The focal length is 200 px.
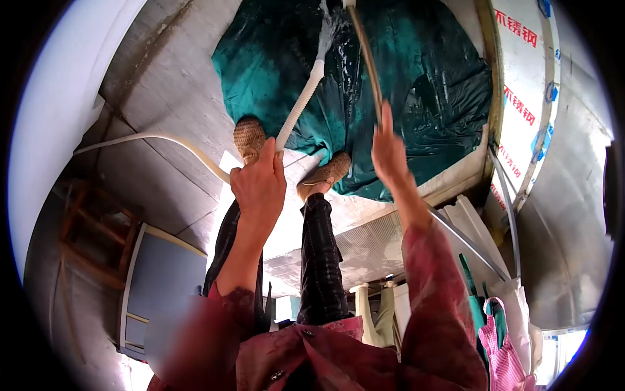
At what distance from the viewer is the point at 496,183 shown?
0.698 meters

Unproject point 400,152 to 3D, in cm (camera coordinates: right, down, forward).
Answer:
(16.0, -7.3, 34.2)

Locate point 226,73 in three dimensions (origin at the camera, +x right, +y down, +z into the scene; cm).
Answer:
(-20.7, -28.0, 38.2)

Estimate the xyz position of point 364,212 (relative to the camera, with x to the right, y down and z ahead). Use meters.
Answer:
(0.232, 0.094, 0.897)

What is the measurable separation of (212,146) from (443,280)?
2.197 feet

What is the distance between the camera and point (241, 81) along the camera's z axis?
0.403 metres

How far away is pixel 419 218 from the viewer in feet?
0.891

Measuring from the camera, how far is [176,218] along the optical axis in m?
0.764

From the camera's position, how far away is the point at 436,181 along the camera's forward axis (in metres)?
0.805

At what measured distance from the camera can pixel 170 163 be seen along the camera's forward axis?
571 millimetres

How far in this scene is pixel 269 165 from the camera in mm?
267

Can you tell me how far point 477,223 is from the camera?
2.397ft

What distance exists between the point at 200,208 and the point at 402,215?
2.535 feet

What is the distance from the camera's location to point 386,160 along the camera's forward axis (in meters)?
0.343

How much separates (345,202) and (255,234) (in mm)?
611

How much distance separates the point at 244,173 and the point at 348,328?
1.251ft

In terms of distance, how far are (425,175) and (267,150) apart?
74.2 centimetres

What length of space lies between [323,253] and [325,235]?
6.3cm
